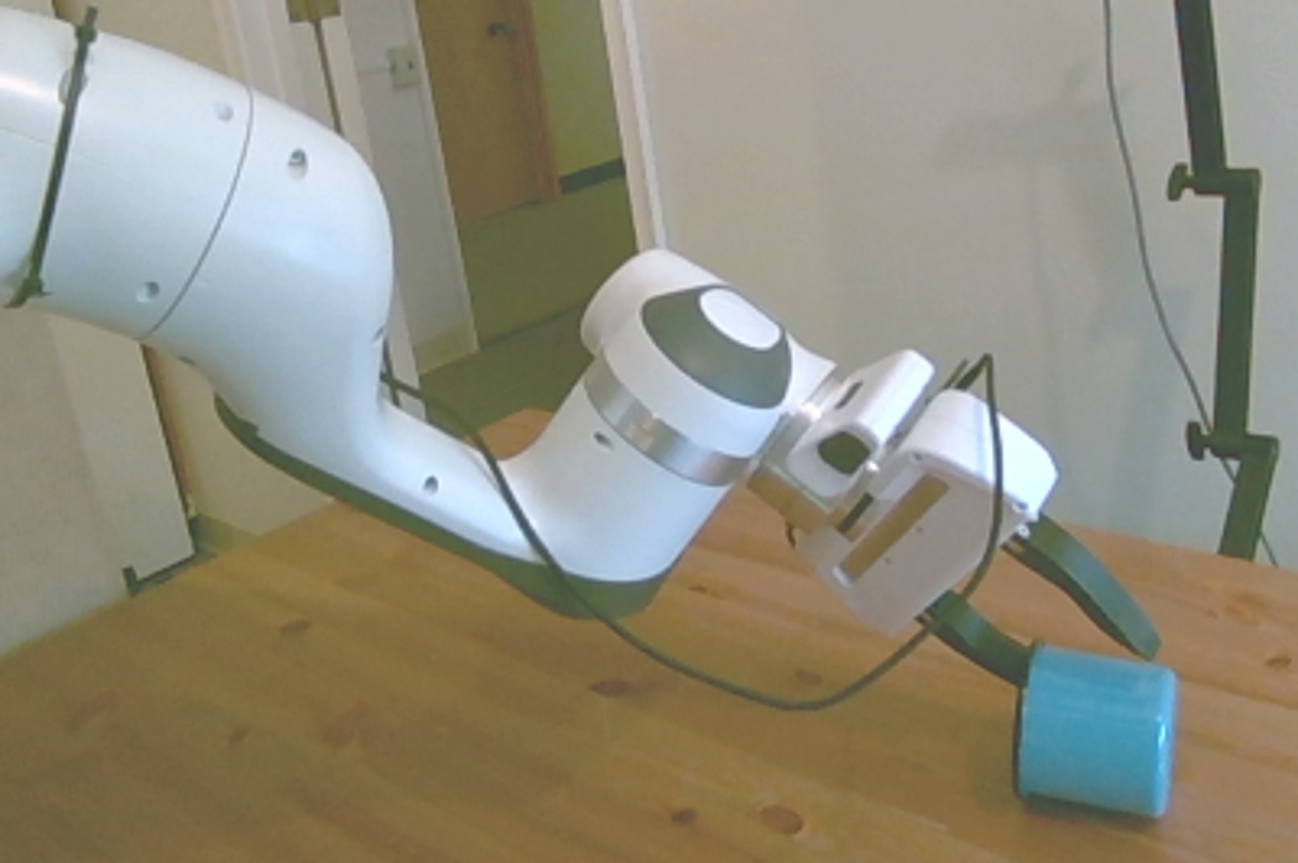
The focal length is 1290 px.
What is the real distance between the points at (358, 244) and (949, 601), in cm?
41.6
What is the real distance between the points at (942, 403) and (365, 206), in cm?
31.0
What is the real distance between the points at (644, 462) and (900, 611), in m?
0.224
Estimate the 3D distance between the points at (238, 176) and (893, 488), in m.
0.372
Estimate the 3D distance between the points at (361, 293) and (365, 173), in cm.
5.0
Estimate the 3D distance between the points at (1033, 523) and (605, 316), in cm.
25.0
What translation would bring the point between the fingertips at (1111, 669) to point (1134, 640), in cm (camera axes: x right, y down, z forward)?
-0.1, -2.8, -4.3
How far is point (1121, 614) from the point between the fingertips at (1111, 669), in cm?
5.7
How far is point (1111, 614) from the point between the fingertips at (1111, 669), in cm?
6.0
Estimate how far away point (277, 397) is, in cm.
52.5
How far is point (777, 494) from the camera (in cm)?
70.6
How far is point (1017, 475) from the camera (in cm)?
63.5
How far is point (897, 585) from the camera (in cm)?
73.9
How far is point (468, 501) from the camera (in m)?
0.608
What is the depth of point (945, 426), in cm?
64.8
